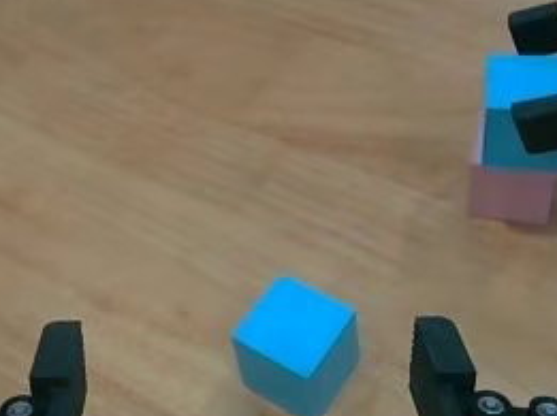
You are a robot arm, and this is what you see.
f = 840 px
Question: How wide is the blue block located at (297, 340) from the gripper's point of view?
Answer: 4.0 cm

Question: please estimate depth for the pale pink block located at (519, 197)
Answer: 31.1 cm

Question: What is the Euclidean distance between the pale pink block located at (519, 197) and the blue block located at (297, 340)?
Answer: 10.7 cm

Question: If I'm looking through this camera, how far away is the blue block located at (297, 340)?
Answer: 26.6 cm

